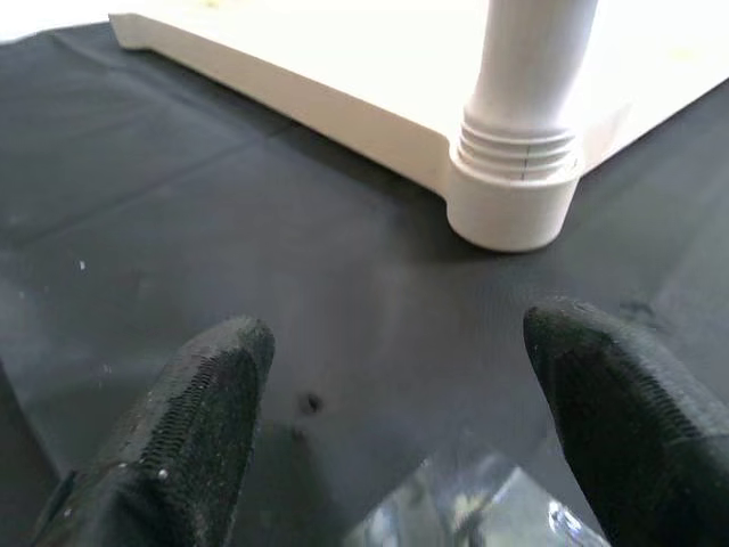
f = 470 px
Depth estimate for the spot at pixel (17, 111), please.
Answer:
31.7 centimeters
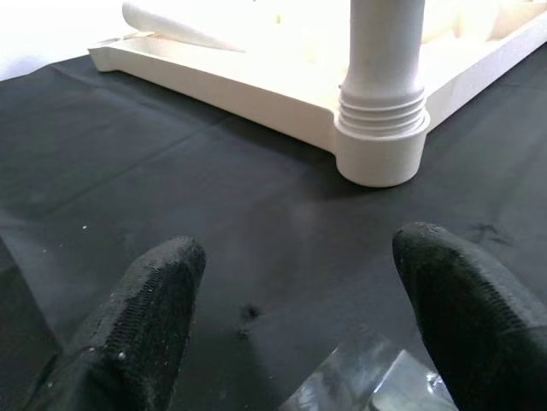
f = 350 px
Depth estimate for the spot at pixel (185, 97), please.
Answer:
34.4 centimeters
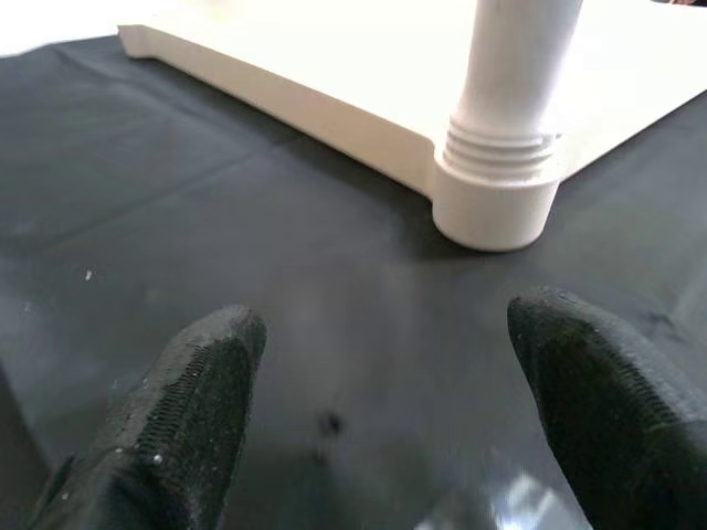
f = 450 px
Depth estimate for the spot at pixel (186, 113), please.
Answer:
32.1 centimeters
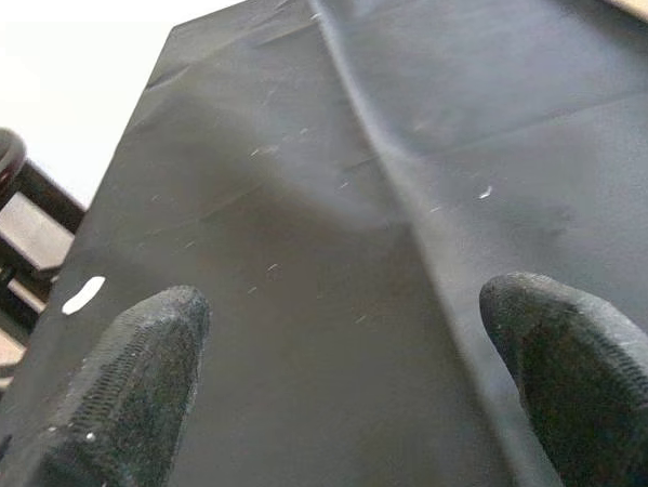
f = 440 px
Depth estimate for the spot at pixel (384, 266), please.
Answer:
21.9 centimeters
